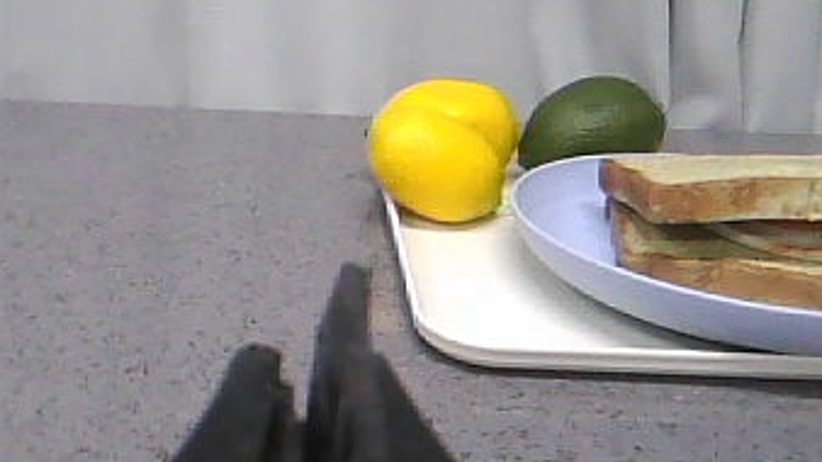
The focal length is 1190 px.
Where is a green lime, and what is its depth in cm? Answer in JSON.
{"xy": [599, 115], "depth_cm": 68.2}
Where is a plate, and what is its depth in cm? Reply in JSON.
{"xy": [555, 200], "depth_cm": 64.2}
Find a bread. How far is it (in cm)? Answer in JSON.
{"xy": [670, 188], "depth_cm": 53.3}
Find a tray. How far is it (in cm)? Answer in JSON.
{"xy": [485, 302], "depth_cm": 56.4}
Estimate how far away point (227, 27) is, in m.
0.821
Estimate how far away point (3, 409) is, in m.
0.454
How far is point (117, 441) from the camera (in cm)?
43.8
